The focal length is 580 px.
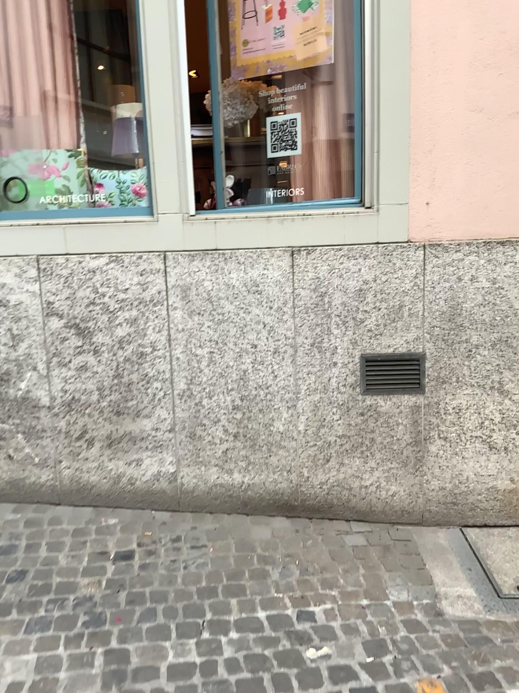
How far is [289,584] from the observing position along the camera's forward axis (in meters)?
2.38

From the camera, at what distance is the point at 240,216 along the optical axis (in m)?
2.79

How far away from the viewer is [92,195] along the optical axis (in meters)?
3.07

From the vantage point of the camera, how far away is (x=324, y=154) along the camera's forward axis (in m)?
3.15

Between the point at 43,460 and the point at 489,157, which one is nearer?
the point at 489,157

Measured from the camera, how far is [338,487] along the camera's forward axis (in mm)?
2949

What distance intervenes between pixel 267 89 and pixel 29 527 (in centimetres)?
267

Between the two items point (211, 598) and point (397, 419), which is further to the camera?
point (397, 419)

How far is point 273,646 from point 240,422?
1126 millimetres

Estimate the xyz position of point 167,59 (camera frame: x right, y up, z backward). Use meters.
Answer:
(-0.42, 1.29, -2.67)

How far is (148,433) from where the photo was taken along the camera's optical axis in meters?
2.95

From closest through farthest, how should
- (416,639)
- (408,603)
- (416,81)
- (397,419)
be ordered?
(416,639) → (408,603) → (416,81) → (397,419)

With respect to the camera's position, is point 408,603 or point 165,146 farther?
point 165,146

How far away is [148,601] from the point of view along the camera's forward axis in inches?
88.7

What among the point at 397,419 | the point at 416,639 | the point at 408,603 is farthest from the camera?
the point at 397,419

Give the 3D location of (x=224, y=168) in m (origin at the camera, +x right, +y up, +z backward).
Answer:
(-0.20, 0.98, -3.31)

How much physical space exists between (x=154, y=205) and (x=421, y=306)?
142cm

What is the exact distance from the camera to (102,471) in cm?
299

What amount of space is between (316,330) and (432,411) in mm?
705

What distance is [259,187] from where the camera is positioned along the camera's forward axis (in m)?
3.47

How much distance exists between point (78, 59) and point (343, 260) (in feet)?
6.01

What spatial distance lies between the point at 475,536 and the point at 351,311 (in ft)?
4.10

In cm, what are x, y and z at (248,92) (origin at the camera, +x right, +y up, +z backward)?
(-6, 144, -337)
